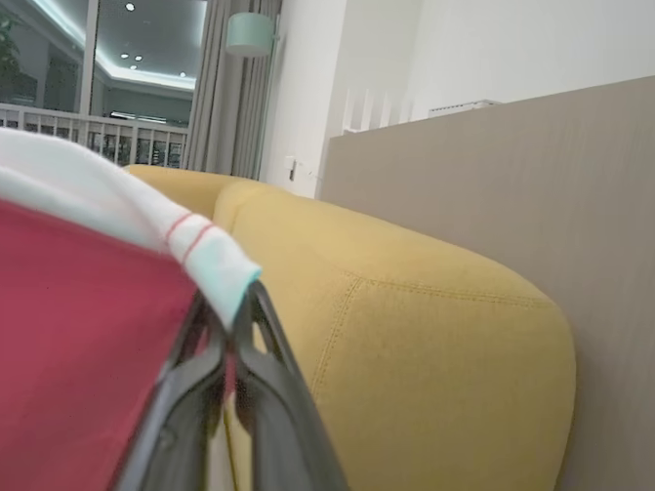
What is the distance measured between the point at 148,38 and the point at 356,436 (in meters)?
3.966

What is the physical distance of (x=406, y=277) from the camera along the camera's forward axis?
0.504 metres

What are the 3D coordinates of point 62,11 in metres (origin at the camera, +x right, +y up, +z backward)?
(-2.077, 1.881, -3.499)

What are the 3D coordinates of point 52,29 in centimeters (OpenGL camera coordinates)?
(-217.5, 174.3, -350.3)

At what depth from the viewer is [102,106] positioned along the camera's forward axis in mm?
3646

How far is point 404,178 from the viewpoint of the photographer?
1183 millimetres

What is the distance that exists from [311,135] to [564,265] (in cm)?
151.9

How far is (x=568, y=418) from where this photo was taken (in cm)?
53.3

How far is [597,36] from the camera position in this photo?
3.442ft

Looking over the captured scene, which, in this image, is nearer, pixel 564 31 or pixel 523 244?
pixel 523 244

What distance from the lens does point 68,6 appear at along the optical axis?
3.503 meters

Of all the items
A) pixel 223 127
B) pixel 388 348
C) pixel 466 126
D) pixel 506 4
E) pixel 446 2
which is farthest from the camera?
pixel 223 127

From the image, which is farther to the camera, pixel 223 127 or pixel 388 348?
pixel 223 127

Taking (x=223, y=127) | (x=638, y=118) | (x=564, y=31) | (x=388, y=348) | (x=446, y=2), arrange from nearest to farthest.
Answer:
1. (x=388, y=348)
2. (x=638, y=118)
3. (x=564, y=31)
4. (x=446, y=2)
5. (x=223, y=127)

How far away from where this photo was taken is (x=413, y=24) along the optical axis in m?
1.824

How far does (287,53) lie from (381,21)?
142.4 centimetres

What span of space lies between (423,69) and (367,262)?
140.4 centimetres

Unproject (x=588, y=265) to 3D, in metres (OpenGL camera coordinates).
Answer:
(0.294, -0.023, -0.623)

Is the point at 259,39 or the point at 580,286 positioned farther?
the point at 259,39

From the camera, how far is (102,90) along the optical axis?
363.6cm

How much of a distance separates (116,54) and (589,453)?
13.257ft

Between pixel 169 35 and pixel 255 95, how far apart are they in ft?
2.900

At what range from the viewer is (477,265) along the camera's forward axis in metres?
0.532
